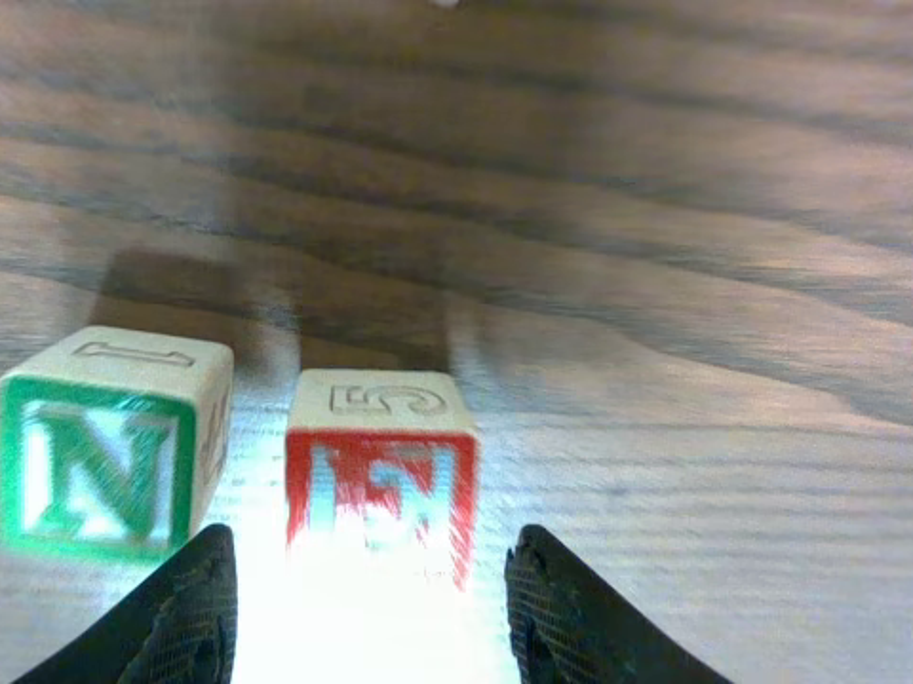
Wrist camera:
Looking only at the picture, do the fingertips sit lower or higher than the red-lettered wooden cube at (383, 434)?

Lower.

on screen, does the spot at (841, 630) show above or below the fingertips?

Below.

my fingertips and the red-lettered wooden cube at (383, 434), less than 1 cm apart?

No.

